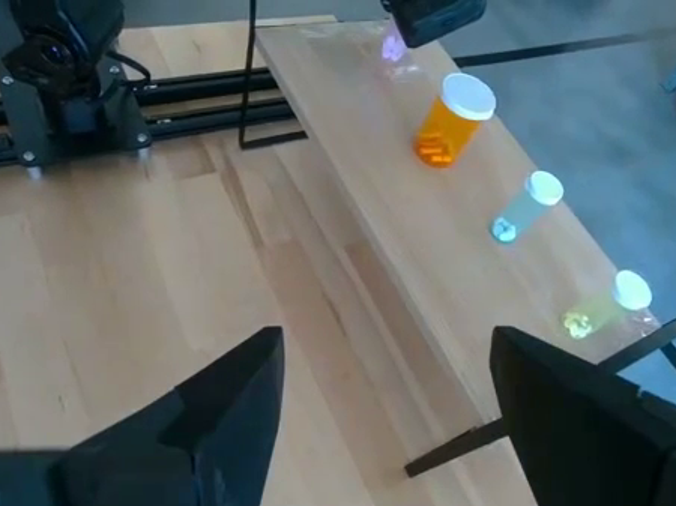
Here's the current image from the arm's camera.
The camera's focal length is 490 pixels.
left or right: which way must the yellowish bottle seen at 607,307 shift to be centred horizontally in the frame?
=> left
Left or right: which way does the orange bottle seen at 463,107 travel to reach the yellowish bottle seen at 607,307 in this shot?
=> right
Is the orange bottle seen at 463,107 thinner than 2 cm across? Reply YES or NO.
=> NO
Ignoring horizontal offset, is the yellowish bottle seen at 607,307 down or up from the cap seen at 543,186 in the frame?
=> down
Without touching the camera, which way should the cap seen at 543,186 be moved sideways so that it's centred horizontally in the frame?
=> left
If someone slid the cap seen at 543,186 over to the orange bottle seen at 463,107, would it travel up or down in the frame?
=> up
